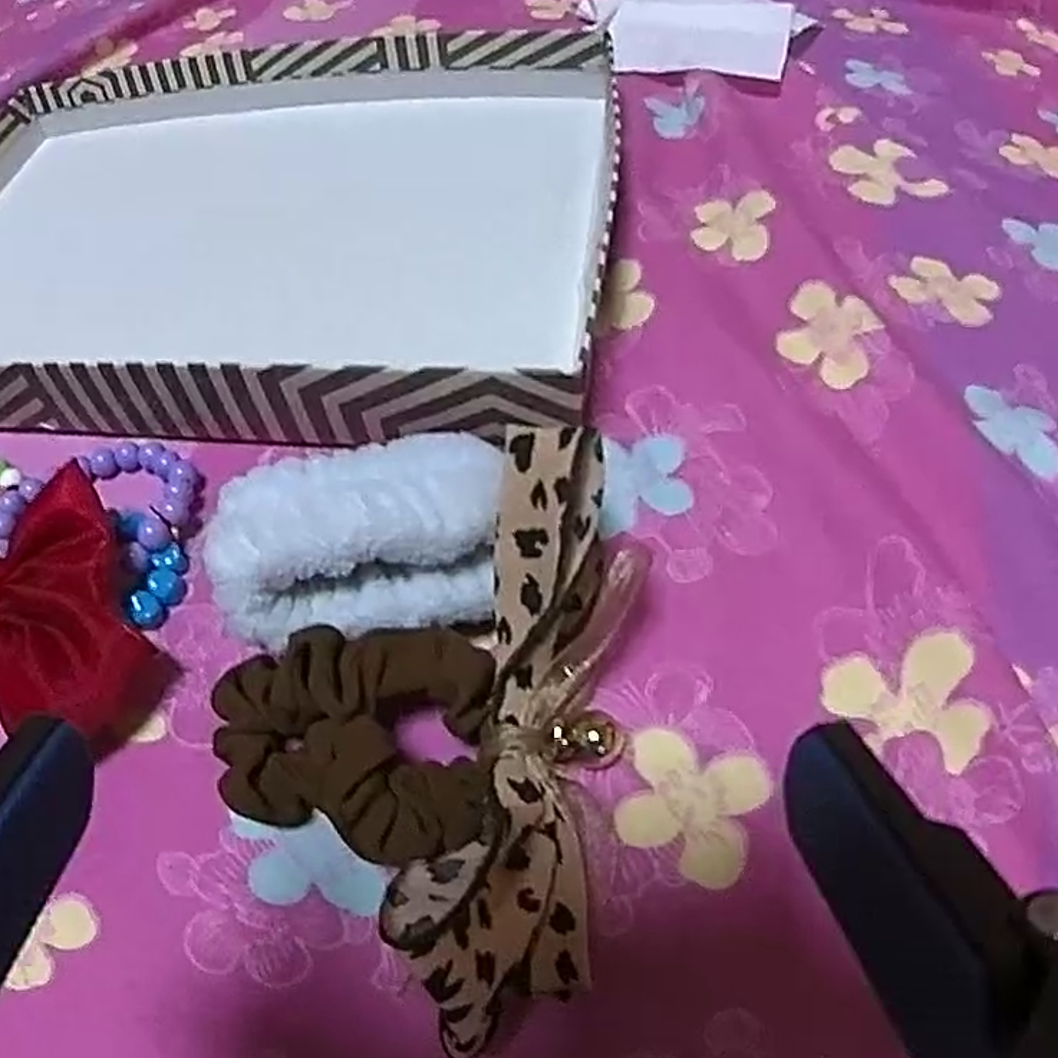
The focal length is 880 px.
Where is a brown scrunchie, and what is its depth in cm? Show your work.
Position in the image: (307, 717)
Edges: (347, 845), (353, 639)
Span in the image = sqrt((353 - 347)^2 + (845 - 639)^2) = 206 px
Physical span ≈ 4.7 cm
Distance from the camera = focal length * physical span / span in the image = 880 * 4.7 / 206 = 20.1 cm
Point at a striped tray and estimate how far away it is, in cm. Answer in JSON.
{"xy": [330, 406], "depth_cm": 25.6}
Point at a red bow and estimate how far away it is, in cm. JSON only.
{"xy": [36, 613], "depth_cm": 22.6}
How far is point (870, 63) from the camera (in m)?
0.399
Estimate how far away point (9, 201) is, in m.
0.418
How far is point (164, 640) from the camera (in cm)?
24.1
